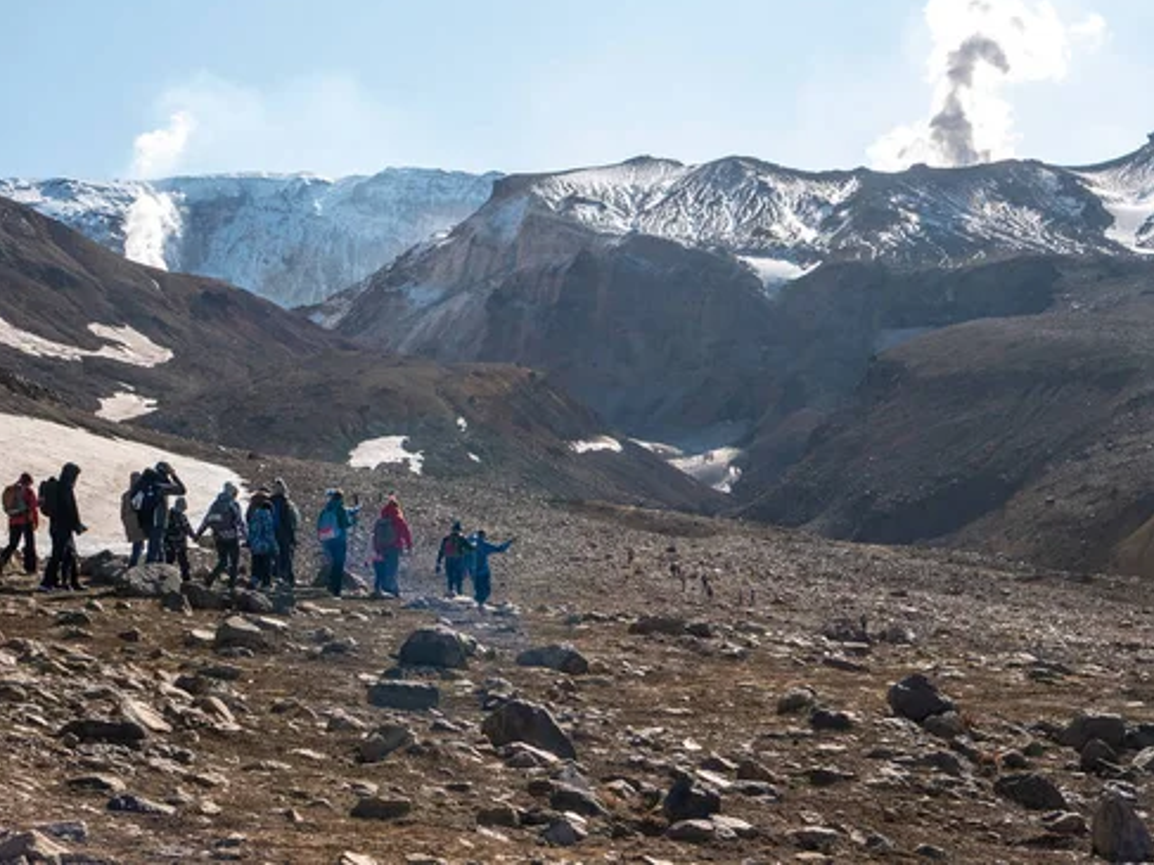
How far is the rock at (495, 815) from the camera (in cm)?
979.7
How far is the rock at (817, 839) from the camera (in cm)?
1001.6
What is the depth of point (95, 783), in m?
9.539
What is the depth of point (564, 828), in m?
9.516
